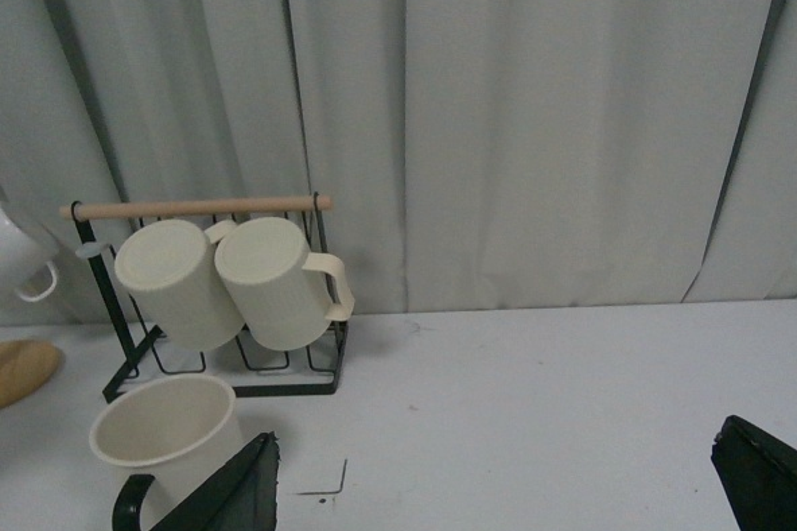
TCP to the cup at column 271, row 271 along tool axis = 0.303 metres
lateral correction for the cup at column 271, row 271 = 0.134 metres to the left
